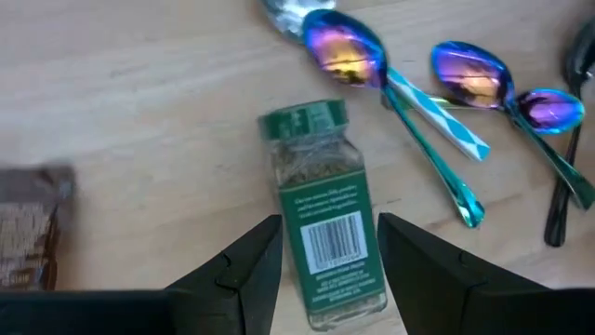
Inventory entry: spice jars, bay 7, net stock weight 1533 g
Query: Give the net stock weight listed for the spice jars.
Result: 1533 g
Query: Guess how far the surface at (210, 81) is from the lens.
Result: 16.1 centimetres
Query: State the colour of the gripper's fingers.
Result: The gripper's fingers are black.
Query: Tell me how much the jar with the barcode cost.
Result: I can't tell its price from the photo.
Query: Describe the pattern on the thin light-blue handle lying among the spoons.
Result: White diamond shapes
